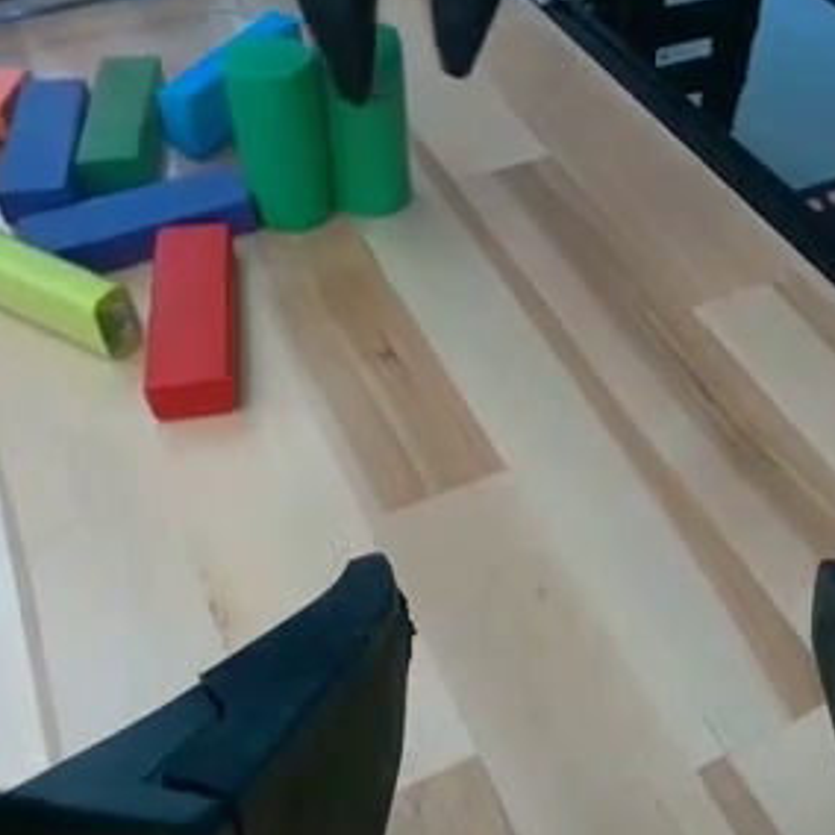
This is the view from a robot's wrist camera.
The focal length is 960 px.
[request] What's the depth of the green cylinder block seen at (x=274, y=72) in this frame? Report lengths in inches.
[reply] 11.8 in
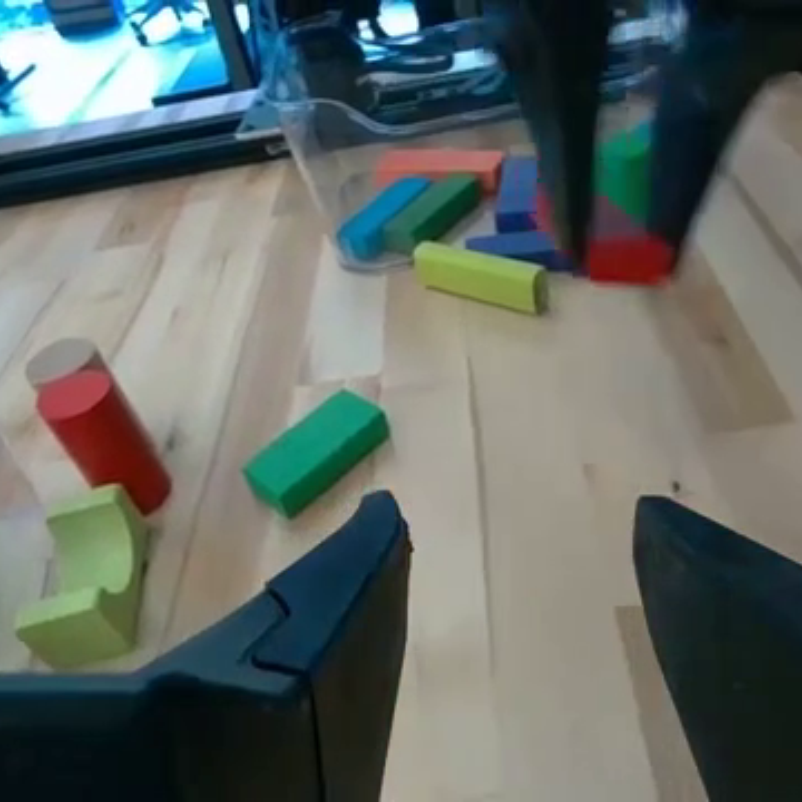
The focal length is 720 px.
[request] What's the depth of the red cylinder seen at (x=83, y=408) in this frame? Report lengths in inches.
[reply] 10.9 in
